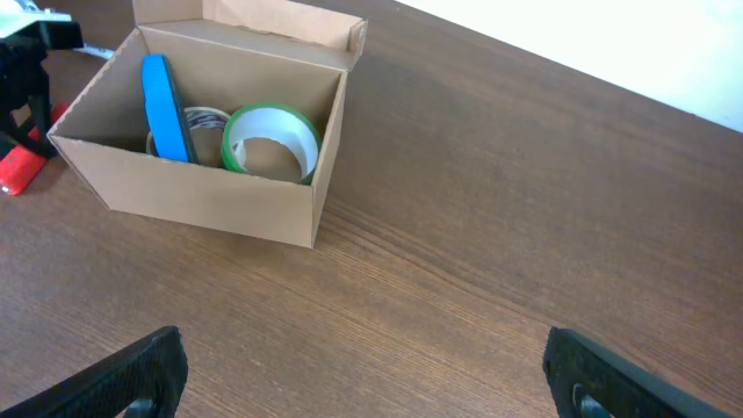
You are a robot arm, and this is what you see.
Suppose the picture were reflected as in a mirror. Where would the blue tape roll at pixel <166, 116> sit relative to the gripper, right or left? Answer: right
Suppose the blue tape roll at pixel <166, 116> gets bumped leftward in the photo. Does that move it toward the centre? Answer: no
